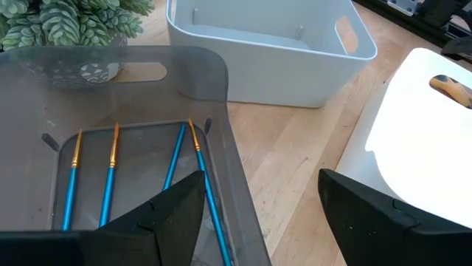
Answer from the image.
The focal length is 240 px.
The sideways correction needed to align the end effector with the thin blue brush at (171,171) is 7 centimeters left.
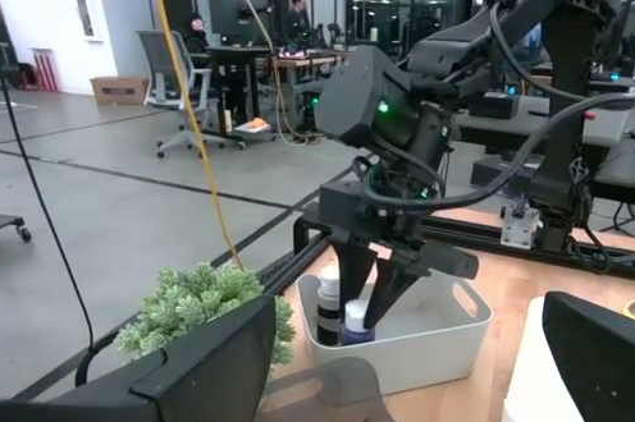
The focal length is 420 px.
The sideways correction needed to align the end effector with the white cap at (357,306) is 2 centimeters left.
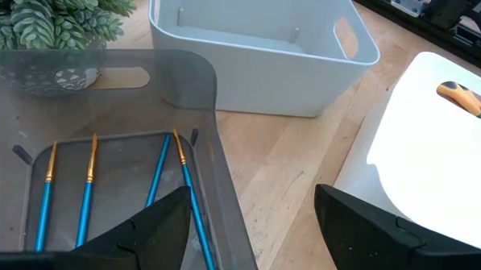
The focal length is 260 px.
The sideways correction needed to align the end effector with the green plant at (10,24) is 13 centimeters left.
